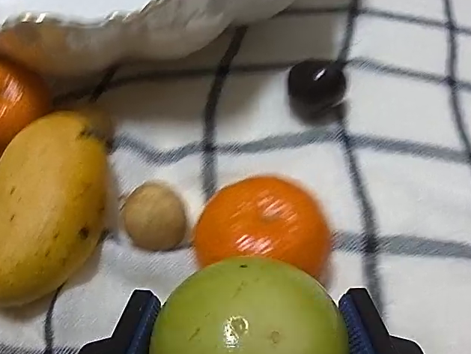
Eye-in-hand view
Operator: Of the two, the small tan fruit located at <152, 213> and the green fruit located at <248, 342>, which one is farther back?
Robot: the small tan fruit
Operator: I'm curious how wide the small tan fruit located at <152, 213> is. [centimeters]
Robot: roughly 2.3 centimeters
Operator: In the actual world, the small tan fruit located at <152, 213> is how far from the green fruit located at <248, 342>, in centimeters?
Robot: roughly 8.2 centimeters
